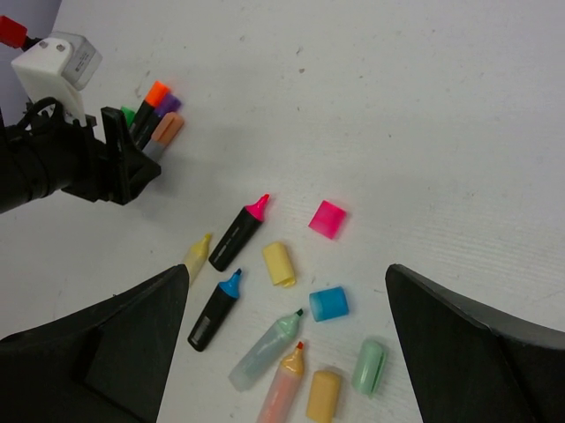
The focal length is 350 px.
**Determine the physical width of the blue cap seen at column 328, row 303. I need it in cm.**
3.3 centimetres wide.

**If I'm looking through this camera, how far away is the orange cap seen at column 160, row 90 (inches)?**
Close to 18.4 inches.

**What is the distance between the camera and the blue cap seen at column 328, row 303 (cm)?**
Estimated at 31.2 centimetres.

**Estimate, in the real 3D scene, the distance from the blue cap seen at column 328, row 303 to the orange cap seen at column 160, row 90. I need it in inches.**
~14.3 inches

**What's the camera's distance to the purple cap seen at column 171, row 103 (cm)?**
Looks like 45.4 centimetres.

